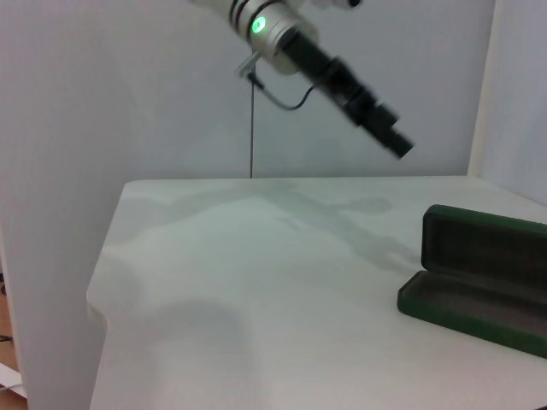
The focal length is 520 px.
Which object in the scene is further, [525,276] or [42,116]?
[42,116]

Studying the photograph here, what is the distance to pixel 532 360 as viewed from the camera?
0.397 metres

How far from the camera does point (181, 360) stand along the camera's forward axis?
36.7cm

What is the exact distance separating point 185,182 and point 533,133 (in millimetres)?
516

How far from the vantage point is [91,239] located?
818mm

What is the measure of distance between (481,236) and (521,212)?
1.148ft

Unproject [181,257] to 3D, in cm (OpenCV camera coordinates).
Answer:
(-9.9, 5.2, 52.7)

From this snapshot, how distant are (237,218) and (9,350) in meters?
1.136

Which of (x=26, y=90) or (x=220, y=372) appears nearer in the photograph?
(x=220, y=372)

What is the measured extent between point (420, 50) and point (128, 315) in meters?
0.620

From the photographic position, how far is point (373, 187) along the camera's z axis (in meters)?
0.818

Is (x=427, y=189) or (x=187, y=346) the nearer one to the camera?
(x=187, y=346)

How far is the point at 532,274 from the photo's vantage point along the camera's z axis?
1.413ft

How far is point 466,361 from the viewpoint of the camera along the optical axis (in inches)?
15.34

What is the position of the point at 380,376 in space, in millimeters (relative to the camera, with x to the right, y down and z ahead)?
(71, 119, 366)

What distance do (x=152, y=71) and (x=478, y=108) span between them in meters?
0.531

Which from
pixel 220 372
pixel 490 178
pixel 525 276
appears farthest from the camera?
pixel 490 178

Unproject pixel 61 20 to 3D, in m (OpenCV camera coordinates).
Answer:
(-0.288, -0.247, 0.691)

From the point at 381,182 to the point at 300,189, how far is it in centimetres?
15.2

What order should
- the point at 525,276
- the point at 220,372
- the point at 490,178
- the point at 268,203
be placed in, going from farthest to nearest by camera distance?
1. the point at 490,178
2. the point at 268,203
3. the point at 525,276
4. the point at 220,372

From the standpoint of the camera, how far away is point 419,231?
64.8 centimetres

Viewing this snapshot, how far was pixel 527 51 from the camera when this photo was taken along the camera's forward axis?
2.489 feet

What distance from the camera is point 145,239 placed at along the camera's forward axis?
564 millimetres
